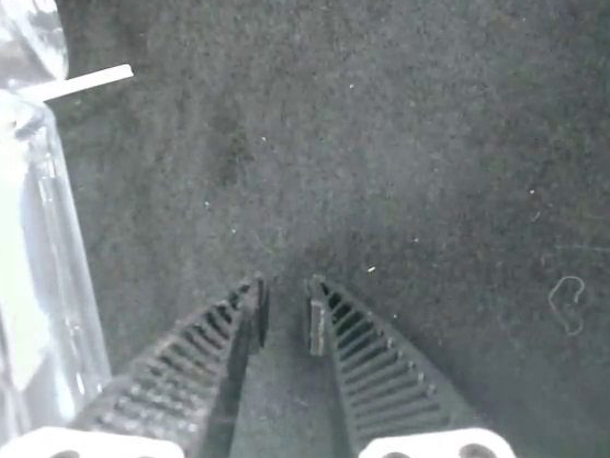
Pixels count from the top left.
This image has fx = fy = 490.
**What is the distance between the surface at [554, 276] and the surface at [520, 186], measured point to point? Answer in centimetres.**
2.9 centimetres

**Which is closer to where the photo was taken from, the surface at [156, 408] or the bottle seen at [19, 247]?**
The surface at [156, 408]

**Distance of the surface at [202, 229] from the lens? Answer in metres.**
0.157 metres

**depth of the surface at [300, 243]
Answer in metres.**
0.154 metres

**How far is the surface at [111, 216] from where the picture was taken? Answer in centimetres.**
15.9 centimetres

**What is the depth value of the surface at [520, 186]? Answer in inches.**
5.8 inches

